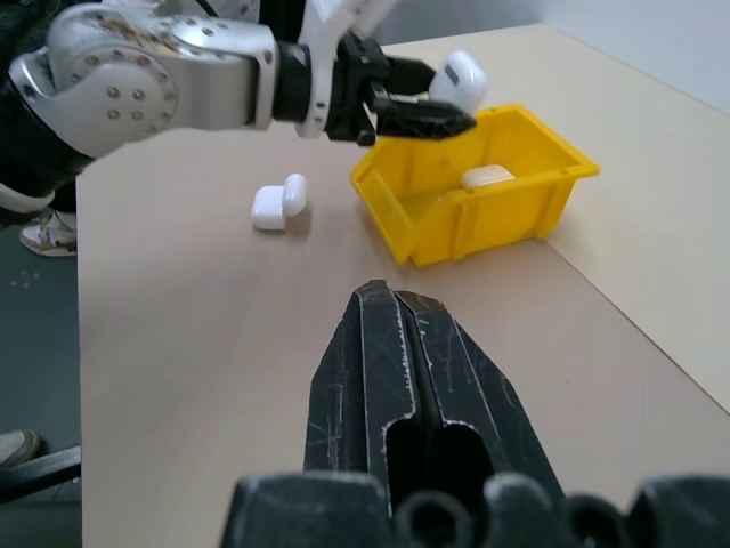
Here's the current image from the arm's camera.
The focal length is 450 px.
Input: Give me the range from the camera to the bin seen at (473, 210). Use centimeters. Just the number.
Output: 34.0
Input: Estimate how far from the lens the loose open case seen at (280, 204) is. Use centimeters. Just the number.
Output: 40.5
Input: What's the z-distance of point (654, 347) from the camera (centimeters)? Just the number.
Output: 33.7
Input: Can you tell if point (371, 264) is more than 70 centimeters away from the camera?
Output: No.
